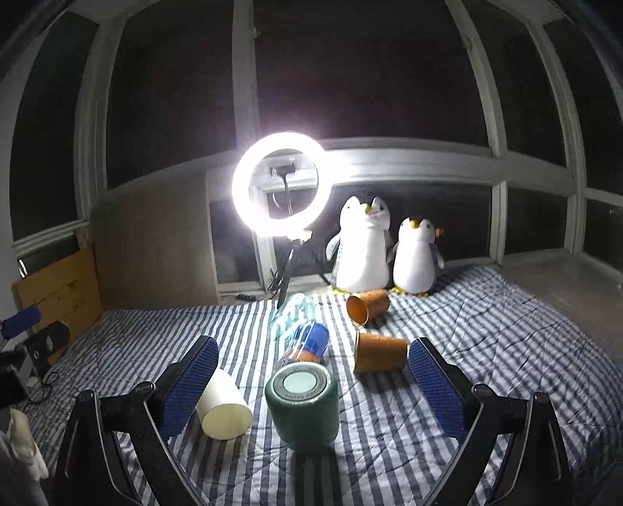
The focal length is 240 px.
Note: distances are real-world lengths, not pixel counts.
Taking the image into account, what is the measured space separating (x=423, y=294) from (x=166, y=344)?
0.68 metres

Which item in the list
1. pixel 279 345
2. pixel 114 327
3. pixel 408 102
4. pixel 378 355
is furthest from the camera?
pixel 408 102

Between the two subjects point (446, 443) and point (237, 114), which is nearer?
point (446, 443)

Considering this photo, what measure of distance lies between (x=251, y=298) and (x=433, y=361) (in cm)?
68.7

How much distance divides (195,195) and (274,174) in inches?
9.75

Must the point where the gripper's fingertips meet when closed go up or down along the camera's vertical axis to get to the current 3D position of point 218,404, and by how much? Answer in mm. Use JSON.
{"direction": "down", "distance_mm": 132}

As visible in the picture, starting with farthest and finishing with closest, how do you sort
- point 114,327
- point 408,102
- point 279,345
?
point 408,102 → point 114,327 → point 279,345

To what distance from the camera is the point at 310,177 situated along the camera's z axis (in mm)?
645

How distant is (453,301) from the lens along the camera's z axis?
531mm

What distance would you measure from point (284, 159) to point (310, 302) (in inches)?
15.78

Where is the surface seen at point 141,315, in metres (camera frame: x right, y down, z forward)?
(-0.561, 0.150, 0.631)

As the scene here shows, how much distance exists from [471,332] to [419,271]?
0.757 ft

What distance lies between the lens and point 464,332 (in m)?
0.41

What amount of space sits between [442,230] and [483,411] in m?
0.84

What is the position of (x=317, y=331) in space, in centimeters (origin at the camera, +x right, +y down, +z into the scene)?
(0.8, 11.0, 42.4)

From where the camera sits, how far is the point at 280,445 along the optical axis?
257 mm

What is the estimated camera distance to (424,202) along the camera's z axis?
2.411 feet

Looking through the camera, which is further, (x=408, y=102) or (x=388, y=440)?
(x=408, y=102)

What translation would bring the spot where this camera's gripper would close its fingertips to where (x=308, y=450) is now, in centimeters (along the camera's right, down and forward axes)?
(-0.6, 17.3, 9.3)

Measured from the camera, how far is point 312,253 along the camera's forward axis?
782mm

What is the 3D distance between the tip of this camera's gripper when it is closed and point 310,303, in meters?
0.40

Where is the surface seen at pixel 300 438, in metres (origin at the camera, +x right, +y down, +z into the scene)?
(-0.013, 0.180, 0.212)

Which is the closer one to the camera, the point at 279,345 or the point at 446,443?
the point at 446,443

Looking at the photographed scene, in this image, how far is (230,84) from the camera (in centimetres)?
57.0

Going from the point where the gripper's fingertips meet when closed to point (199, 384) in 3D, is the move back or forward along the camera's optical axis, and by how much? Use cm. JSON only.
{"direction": "back", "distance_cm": 4.1}

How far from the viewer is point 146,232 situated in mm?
643

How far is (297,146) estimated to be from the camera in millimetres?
524
